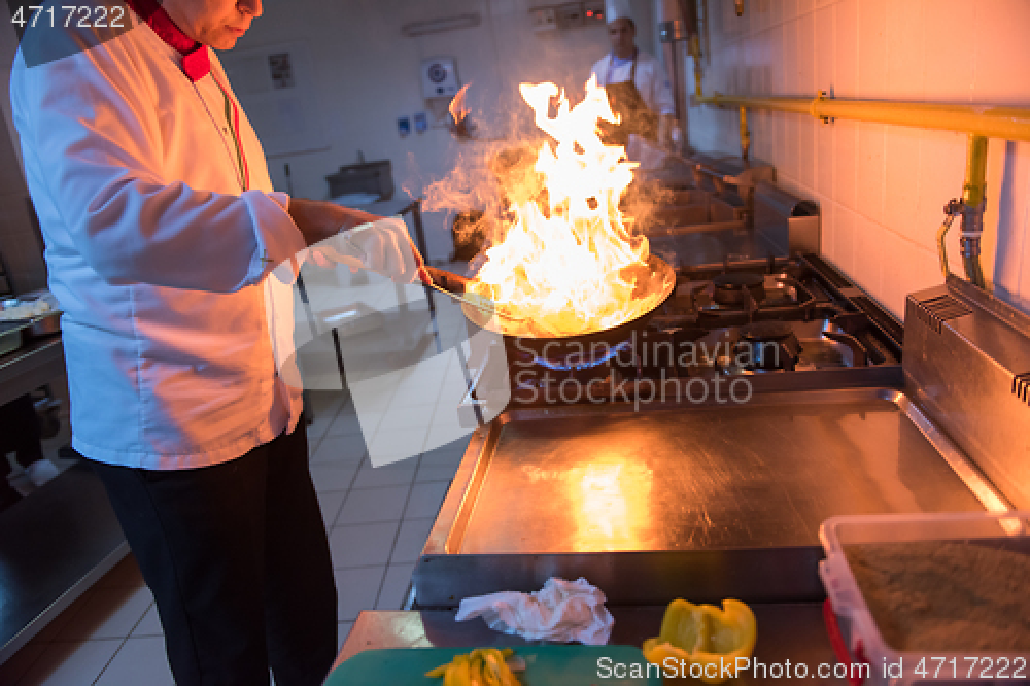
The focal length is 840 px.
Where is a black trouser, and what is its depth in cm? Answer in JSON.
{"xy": [235, 565], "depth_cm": 124.0}
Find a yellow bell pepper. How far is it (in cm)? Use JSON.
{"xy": [705, 639], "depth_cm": 83.6}
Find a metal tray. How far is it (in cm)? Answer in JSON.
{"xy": [684, 493], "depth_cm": 108.9}
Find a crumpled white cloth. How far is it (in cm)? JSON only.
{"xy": [544, 612], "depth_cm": 89.9}
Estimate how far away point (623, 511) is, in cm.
106.3
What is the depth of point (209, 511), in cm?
120.9
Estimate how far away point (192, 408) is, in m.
1.194
